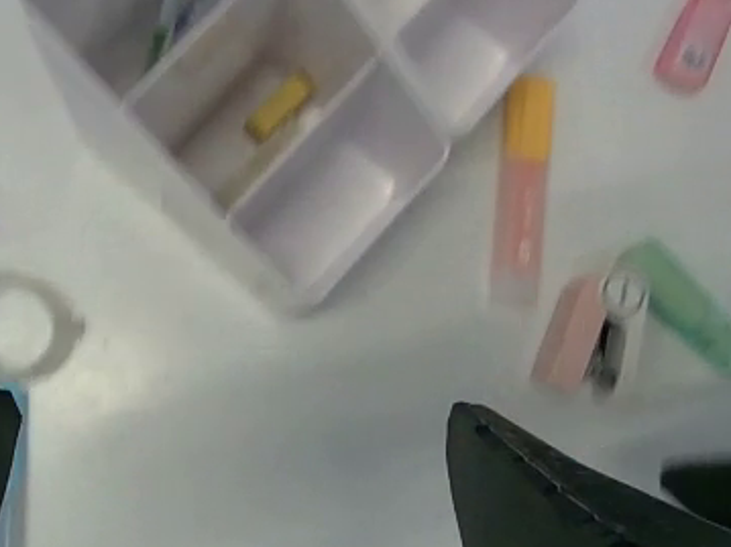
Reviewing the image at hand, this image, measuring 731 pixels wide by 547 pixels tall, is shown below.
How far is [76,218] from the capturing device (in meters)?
0.368

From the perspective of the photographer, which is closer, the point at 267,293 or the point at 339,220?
the point at 267,293

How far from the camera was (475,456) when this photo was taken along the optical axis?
13.3 centimetres

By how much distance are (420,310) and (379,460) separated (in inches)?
3.00

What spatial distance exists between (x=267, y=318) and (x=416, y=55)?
0.502 feet

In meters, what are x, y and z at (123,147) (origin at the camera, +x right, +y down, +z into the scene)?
(-0.096, -0.050, 0.312)

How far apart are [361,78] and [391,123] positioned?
47 millimetres

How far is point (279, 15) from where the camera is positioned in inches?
13.52

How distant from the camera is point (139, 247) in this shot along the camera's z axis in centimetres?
37.3

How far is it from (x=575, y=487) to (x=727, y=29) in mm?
417

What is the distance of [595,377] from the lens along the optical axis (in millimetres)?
401

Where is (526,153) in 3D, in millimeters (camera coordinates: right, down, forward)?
(77, -58, 410)

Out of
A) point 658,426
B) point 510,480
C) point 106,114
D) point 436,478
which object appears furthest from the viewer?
point 658,426

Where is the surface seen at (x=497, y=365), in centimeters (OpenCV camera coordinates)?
(6.4, 4.6, 40.6)

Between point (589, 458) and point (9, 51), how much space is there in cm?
34.8

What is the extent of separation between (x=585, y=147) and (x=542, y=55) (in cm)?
5.3

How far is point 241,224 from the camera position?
1.082 ft

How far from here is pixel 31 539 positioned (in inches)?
13.42

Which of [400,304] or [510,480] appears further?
[400,304]

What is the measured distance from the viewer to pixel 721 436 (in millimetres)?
429

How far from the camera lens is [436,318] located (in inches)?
15.85

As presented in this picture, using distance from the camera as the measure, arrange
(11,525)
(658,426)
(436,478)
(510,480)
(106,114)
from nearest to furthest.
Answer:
(510,480) < (106,114) < (11,525) < (436,478) < (658,426)

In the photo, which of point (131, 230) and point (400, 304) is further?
point (400, 304)
